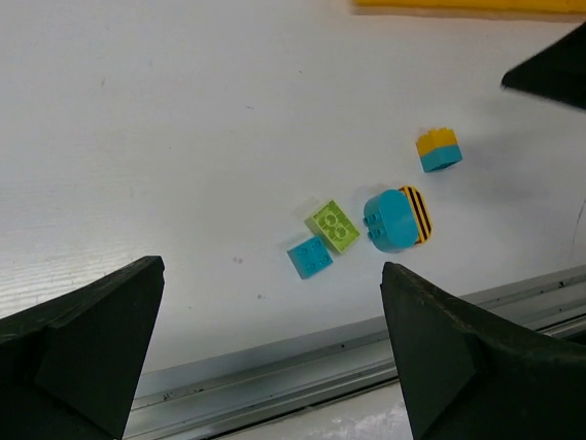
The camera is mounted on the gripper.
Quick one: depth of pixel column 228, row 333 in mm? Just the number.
369

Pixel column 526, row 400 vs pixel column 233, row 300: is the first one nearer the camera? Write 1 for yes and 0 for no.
1

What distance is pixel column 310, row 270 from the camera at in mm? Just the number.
387

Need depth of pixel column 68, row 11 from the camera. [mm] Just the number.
382

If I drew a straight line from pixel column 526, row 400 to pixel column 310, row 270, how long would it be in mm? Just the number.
328

